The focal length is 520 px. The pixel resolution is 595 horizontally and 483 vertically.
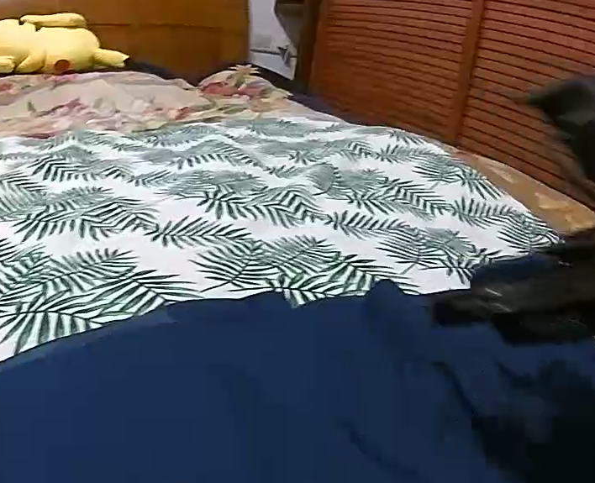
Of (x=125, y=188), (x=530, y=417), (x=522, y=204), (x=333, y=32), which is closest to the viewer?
(x=530, y=417)

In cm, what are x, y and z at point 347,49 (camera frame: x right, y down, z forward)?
(16.4, -61.9, 156.4)

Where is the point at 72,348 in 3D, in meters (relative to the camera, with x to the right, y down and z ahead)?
(-0.129, 0.057, 0.271)

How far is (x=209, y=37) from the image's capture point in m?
1.83

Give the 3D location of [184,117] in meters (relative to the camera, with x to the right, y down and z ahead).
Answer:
(-0.242, -0.285, 1.115)

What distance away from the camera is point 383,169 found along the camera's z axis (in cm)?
80.7

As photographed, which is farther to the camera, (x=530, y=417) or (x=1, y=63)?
(x=1, y=63)

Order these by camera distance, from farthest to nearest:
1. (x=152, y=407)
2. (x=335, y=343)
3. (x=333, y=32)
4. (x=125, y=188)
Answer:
(x=333, y=32) → (x=125, y=188) → (x=335, y=343) → (x=152, y=407)

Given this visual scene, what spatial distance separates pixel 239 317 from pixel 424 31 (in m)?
1.19

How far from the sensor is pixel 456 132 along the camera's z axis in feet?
3.95

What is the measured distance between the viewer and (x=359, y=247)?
0.56 metres

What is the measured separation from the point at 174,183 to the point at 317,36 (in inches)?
49.08

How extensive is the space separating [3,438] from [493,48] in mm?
1193

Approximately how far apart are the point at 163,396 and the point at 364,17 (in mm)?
1489

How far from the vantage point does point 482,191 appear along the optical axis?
753 mm

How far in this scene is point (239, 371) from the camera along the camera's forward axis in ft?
0.86

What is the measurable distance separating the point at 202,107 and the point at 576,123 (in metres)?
1.19

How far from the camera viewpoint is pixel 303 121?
110.6 centimetres

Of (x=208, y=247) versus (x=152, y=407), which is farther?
(x=208, y=247)

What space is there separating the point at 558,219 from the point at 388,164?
0.918 feet

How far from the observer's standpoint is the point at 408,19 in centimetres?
131.7

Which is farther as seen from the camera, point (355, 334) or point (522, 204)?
point (522, 204)

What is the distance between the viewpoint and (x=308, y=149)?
896 mm
